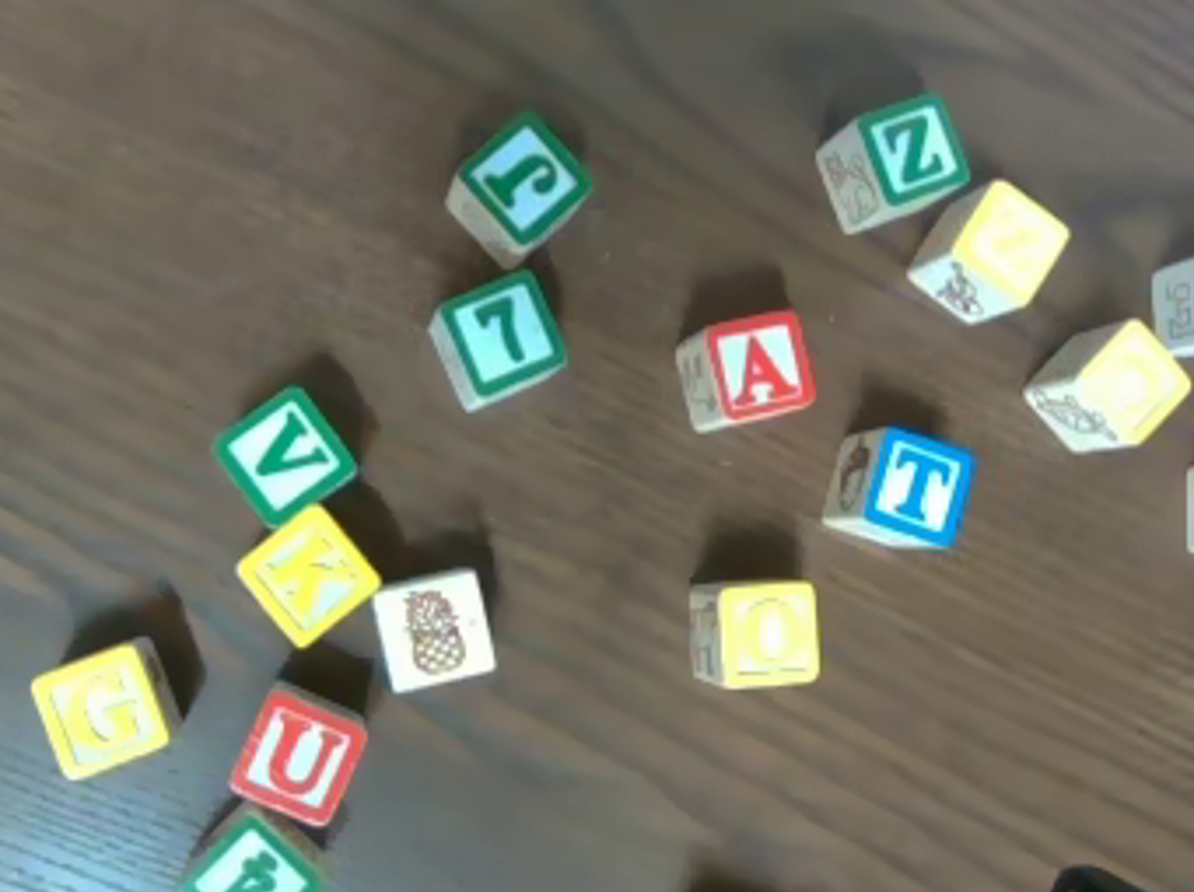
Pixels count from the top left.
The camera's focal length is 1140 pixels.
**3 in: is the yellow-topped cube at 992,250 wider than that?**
no

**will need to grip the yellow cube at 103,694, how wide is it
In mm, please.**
Just about 34 mm.

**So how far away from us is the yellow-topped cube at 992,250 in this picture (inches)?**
Approximately 13.8 in.

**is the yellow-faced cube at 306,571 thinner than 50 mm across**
yes

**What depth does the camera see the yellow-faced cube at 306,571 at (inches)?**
Maybe 12.6 in.

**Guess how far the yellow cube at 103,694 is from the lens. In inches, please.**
Estimated at 12.3 in.

